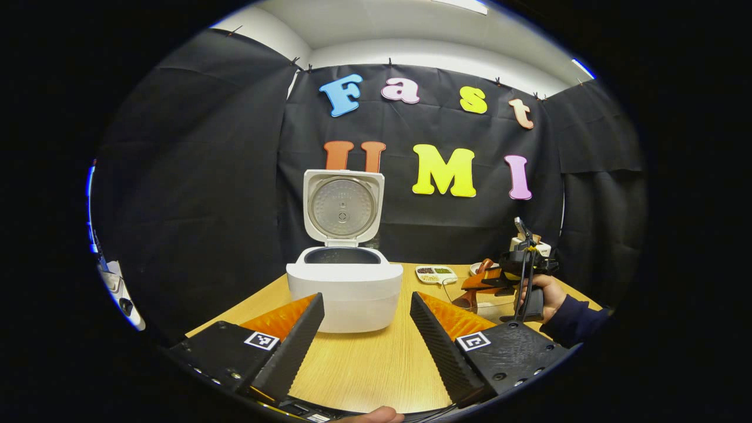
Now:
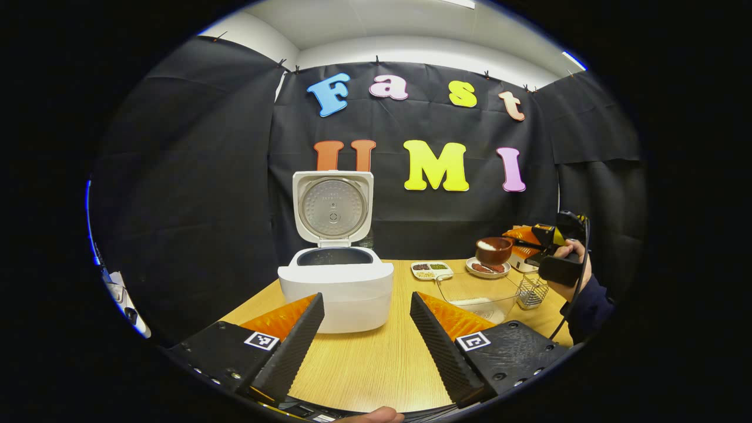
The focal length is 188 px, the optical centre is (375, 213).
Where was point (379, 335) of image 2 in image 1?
[383, 337]
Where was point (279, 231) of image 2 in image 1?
[284, 229]
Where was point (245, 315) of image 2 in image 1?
[245, 314]
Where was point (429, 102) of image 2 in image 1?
[440, 107]
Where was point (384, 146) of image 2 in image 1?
[394, 149]
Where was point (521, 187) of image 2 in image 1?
[528, 195]
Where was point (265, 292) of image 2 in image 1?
[268, 289]
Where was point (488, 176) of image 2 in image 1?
[495, 183]
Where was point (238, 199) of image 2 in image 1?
[245, 195]
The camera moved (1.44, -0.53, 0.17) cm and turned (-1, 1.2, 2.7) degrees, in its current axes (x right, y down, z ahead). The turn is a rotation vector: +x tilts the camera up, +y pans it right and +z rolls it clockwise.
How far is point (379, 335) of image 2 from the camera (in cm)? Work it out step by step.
Match in image 1: (383, 337)
Lens distortion: too large to triangulate
Depth by eye ≈ 32.4 cm
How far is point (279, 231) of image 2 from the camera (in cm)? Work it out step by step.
Match in image 1: (284, 229)
Lens distortion: too large to triangulate
Depth by eye ≈ 90.7 cm
